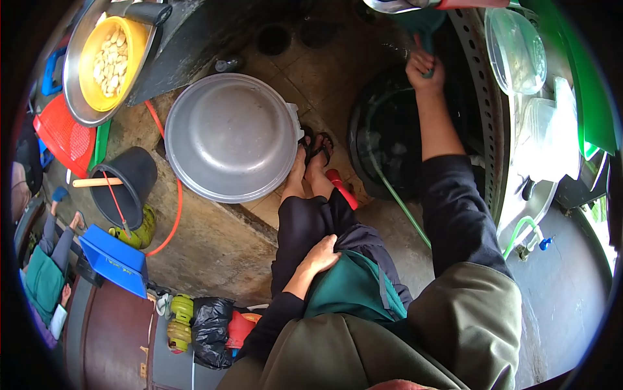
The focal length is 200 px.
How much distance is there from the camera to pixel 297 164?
813mm

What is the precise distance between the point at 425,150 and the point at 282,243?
0.45 meters

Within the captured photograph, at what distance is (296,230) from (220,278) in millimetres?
1079

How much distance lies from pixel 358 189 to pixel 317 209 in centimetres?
50.4

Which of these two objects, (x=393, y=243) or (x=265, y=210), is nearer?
(x=393, y=243)

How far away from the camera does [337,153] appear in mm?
943

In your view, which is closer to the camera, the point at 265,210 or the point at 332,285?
the point at 332,285

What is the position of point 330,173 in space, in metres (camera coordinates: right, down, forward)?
(0.061, -0.129, 0.954)

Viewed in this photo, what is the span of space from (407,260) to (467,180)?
0.63m

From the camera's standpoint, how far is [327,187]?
0.76 metres

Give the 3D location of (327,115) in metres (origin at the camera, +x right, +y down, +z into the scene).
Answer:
(0.043, -0.363, 0.793)

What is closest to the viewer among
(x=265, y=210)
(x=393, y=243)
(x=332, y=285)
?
(x=332, y=285)

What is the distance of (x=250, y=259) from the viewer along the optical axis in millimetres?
1156

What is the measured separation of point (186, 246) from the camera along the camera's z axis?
101.2 cm

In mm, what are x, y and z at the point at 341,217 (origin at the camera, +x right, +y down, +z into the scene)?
(74, 52, 614)

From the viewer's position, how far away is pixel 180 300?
1.30 m

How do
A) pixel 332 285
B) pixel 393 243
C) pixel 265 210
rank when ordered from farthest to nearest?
pixel 265 210 → pixel 393 243 → pixel 332 285

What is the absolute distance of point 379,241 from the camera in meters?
0.53

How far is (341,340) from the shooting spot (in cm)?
15.5

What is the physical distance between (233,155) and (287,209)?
385mm

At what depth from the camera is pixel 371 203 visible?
1.07m

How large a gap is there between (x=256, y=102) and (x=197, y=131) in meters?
0.28
